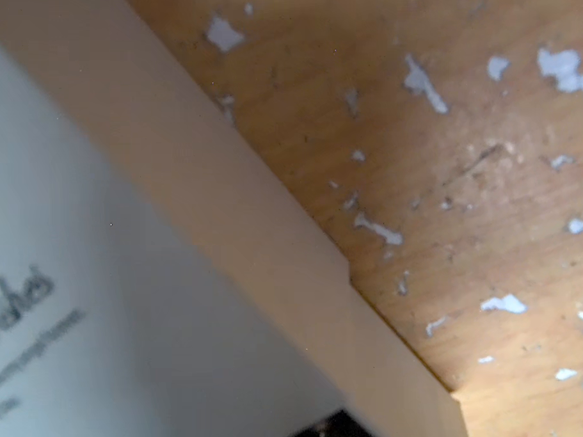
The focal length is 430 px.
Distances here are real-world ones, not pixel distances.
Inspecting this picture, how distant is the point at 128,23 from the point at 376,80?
0.143 ft

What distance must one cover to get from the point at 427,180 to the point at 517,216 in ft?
0.068

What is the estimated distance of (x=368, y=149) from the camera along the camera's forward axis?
83 mm

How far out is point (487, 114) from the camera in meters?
0.078

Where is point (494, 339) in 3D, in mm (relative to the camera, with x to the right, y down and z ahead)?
(49, 27, 102)

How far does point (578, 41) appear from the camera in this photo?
71 millimetres

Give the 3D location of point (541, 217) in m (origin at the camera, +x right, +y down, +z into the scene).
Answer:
(0.052, 0.000, 0.087)

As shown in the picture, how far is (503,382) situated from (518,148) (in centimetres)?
5.9

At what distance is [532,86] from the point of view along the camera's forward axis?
75 mm

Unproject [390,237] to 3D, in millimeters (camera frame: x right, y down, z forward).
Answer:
(22, 4, 92)

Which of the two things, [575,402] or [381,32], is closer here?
[381,32]

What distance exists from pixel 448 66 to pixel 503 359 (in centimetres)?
6.9

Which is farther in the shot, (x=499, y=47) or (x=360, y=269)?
(x=360, y=269)

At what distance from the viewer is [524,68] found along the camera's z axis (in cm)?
7.4

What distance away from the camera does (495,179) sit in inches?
3.30

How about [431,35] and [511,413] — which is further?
[511,413]

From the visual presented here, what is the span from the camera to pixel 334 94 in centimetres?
7.9

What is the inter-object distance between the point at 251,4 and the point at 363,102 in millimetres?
26

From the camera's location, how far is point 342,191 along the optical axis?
8.8cm

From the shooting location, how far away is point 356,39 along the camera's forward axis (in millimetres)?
75
